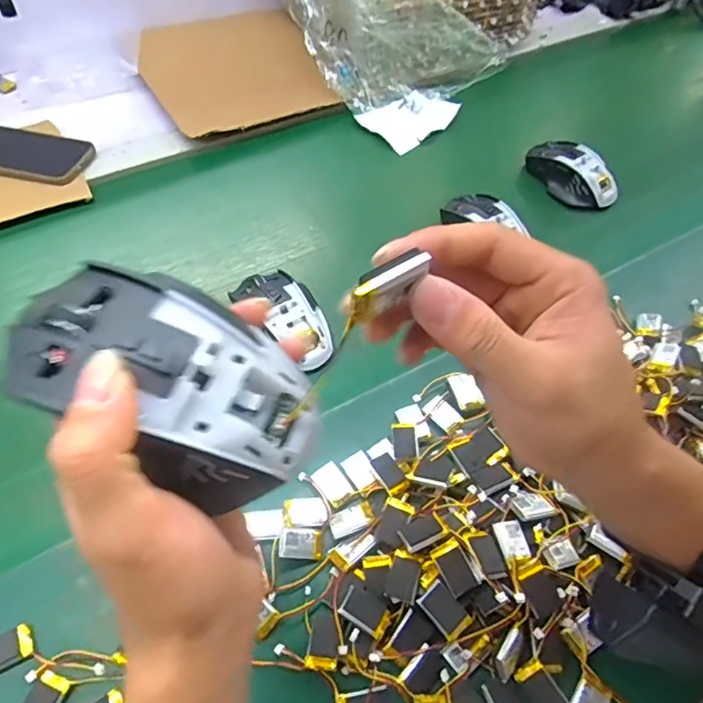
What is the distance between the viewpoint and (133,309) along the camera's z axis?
0.630 ft

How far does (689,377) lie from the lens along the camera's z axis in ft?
1.536

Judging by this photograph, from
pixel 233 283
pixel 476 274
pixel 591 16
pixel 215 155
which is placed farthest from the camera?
pixel 591 16

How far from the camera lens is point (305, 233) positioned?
1.959 ft

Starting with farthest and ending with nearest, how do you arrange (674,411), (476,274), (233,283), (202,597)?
(233,283) → (674,411) → (476,274) → (202,597)

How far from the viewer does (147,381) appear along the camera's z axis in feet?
0.588

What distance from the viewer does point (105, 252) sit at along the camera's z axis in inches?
23.12

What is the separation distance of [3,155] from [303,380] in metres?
0.614

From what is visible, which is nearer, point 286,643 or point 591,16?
point 286,643

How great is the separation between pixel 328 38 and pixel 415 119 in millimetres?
168

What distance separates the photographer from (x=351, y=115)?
2.346 feet

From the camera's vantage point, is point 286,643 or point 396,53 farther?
point 396,53

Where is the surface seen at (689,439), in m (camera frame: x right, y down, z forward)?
(0.283, 0.073, 0.446)

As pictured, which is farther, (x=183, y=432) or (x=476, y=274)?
(x=476, y=274)

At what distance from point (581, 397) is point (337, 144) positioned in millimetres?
589

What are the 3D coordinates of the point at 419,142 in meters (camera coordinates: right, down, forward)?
(0.089, -0.273, 0.699)

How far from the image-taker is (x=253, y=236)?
586 millimetres

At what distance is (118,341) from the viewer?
17.9 centimetres

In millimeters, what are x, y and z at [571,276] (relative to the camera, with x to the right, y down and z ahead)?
(84, -29, 204)

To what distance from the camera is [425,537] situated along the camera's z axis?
1.169ft

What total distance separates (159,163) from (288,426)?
54.6cm

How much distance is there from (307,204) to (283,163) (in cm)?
5.9

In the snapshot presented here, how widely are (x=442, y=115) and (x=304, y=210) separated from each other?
0.233 metres
